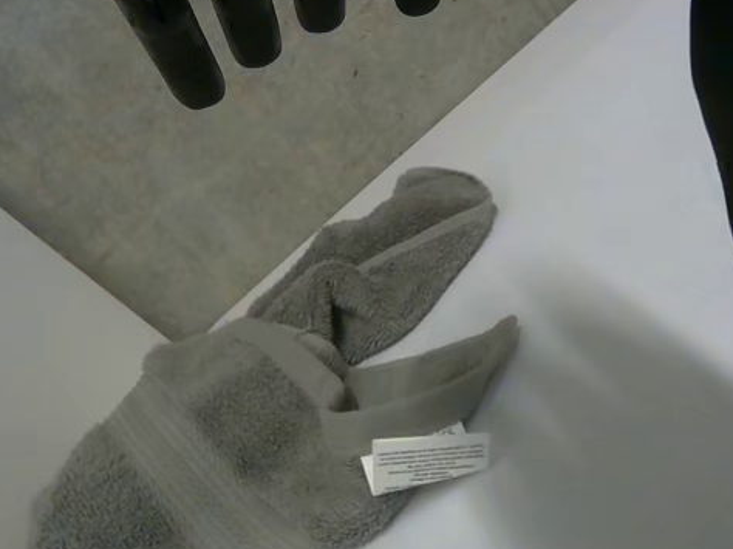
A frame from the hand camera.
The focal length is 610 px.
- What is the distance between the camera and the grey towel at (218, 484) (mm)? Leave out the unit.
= 298
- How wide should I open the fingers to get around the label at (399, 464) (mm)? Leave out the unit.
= 17
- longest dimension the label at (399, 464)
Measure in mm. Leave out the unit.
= 50
